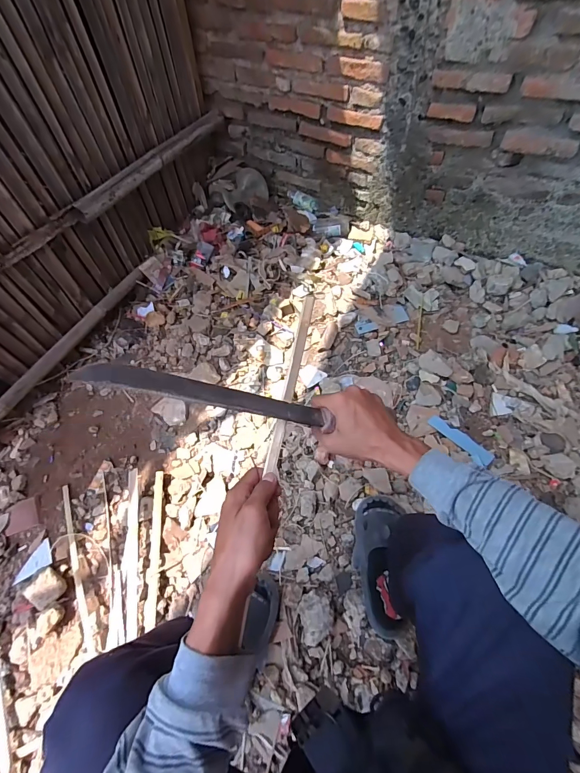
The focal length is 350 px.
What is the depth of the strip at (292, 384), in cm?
48.3
